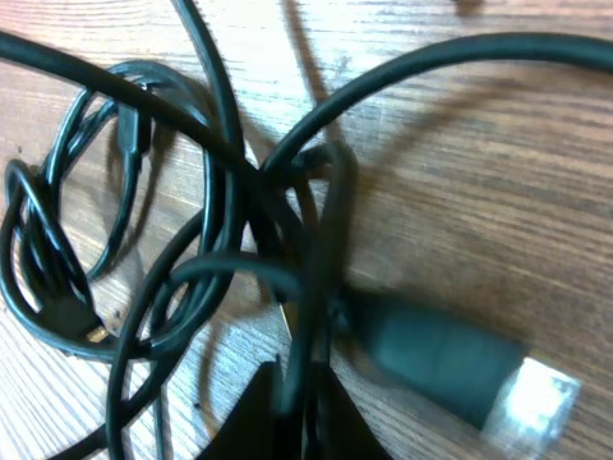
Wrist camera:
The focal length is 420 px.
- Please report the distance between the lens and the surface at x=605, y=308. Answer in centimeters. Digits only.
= 9.0
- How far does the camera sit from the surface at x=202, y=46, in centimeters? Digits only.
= 14.6
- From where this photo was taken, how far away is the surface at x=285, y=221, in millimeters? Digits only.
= 122
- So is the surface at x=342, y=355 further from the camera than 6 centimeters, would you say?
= Yep.
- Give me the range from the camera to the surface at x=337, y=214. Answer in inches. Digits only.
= 4.8
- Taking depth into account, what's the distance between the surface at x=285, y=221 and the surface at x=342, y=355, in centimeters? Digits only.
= 4.3
